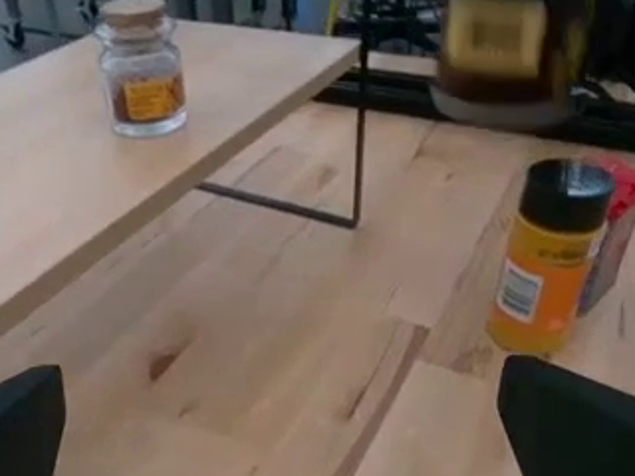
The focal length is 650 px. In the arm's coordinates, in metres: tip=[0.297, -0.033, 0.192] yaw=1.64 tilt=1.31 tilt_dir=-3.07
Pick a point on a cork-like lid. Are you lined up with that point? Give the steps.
Cork-like lid: pixel (135, 12)
Where the gripper would land if lowered straight down: below the image
Gap right in the image ≈ -0.052 m
Gap up in the image ≈ 0.237 m
Image right, in the arm's axes = (cos(yaw), sin(yaw)) = (cos(1.64), sin(1.64)) = (-0.069, 0.998)
Image up, in the arm's axes = (-sin(yaw), cos(yaw)) = (-0.998, -0.069)
Move = gap right × image right + gap up × image up = -0.052 × (-0.069, 0.998) + 0.237 × (-0.998, -0.069) = (-0.233, -0.068) m
Goal = tip + move = (0.297, -0.033) + (-0.233, -0.068) = (0.064, -0.101) m
Length of the move = √((-0.233)² + (-0.068)²) = 0.243 m
Lined up (within 0.02 m)? 0.243 ≥ 0.02, so no
